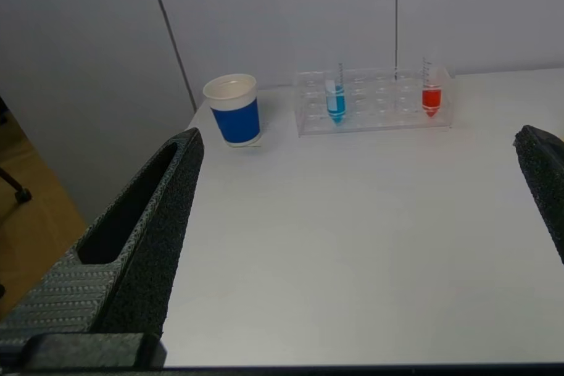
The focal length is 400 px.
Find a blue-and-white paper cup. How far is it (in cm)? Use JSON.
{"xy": [233, 109], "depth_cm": 57.5}
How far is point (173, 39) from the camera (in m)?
0.742
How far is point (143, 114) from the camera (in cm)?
87.7
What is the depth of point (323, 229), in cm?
47.1
